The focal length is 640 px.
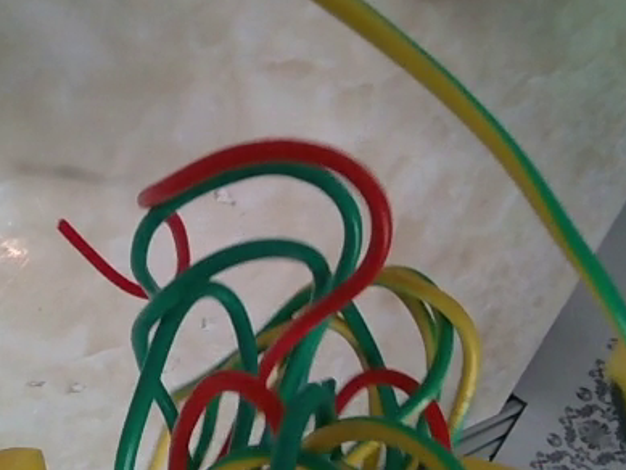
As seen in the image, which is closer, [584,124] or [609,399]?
[584,124]

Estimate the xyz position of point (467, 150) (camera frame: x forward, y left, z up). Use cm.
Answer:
(32.3, -7.5, 4.1)

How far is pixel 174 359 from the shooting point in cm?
23.3

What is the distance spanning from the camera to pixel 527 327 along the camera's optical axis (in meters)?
0.564

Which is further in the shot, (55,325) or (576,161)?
(576,161)

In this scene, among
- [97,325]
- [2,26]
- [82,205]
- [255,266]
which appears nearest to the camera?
[2,26]

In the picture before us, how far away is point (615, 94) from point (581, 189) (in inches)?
2.88

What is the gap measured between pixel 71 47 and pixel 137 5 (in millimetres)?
20

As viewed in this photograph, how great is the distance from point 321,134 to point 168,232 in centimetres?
6.9

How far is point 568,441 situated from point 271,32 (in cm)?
63.0

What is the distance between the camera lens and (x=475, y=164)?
338 mm

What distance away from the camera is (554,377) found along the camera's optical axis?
0.695 meters

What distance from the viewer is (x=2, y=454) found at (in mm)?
83

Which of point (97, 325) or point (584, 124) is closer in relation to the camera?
point (97, 325)

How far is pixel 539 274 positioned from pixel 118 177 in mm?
413

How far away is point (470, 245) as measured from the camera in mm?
385

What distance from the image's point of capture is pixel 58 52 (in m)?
0.146

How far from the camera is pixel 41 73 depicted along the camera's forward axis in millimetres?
144

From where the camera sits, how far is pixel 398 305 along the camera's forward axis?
0.352m

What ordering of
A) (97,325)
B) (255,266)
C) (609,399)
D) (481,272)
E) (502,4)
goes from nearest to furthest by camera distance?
(97,325) → (255,266) → (502,4) → (481,272) → (609,399)

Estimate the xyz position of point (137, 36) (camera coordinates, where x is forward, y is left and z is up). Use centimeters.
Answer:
(16.0, 4.5, 5.1)

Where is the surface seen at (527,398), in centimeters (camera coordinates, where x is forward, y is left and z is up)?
(71.1, -22.9, -17.7)

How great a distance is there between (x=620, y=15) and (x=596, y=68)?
1.18 inches
